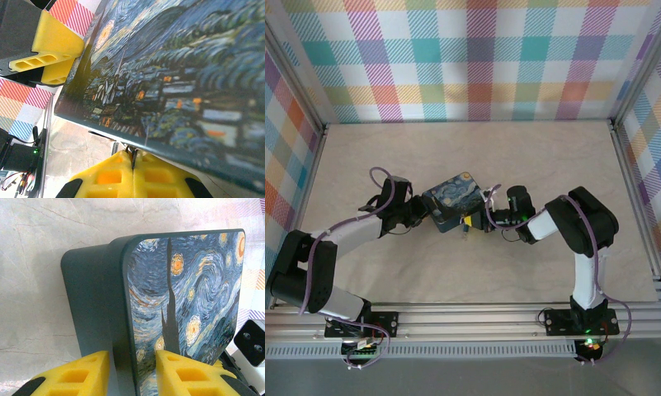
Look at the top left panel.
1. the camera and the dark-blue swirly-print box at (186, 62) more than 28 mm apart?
yes
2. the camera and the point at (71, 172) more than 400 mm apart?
no
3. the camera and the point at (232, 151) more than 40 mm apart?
no
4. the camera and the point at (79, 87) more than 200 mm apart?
no
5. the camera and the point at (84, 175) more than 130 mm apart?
no
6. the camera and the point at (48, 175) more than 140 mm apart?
yes
